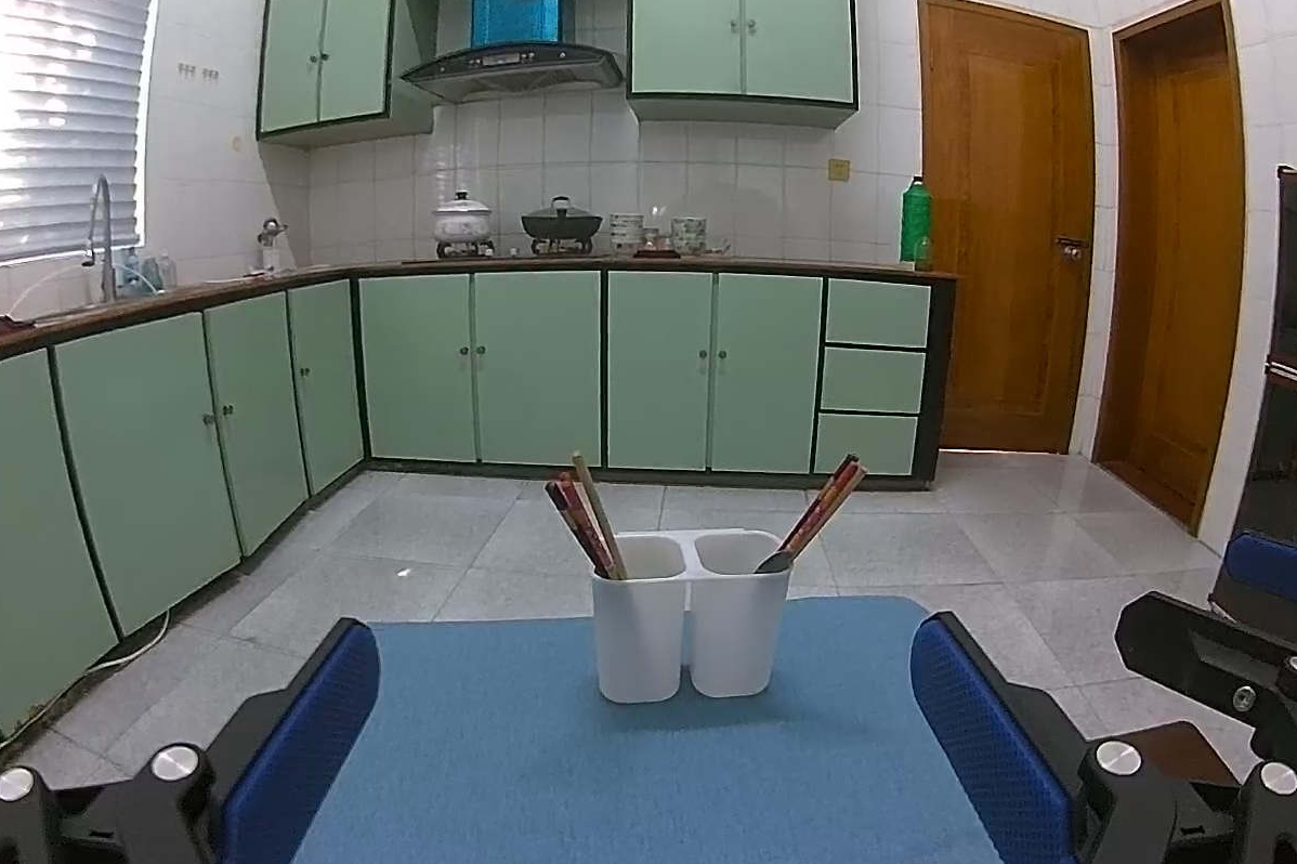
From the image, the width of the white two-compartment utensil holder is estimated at 0.142 m.
